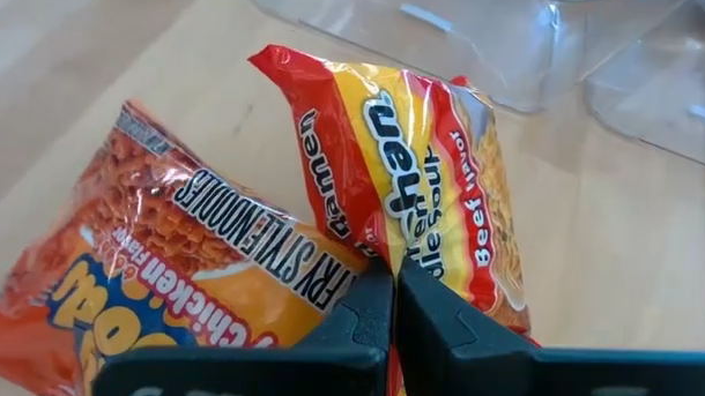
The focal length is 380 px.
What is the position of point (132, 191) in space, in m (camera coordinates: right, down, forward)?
(-0.075, -0.002, 0.127)

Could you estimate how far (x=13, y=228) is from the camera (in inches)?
6.75

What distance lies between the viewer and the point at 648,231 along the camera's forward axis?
9.44 inches

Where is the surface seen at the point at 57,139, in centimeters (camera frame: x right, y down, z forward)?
(-15.3, -3.1, 19.3)

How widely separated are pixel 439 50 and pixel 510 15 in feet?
0.279

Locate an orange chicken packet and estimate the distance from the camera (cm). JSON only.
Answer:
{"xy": [132, 259], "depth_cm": 11.9}

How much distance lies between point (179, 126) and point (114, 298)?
119 millimetres

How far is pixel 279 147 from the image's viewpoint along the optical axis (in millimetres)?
216

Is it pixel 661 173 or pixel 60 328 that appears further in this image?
pixel 661 173

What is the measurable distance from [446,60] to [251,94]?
0.465 feet

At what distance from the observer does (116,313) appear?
0.378 feet

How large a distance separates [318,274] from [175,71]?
0.179 m

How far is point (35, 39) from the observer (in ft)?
0.709

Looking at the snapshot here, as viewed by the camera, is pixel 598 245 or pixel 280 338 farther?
pixel 598 245

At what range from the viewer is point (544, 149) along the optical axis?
25.3 cm

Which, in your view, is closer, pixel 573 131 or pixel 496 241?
pixel 496 241

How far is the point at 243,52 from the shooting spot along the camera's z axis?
241mm

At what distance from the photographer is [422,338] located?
0.236 ft

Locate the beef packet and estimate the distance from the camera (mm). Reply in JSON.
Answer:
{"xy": [425, 189], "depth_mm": 109}
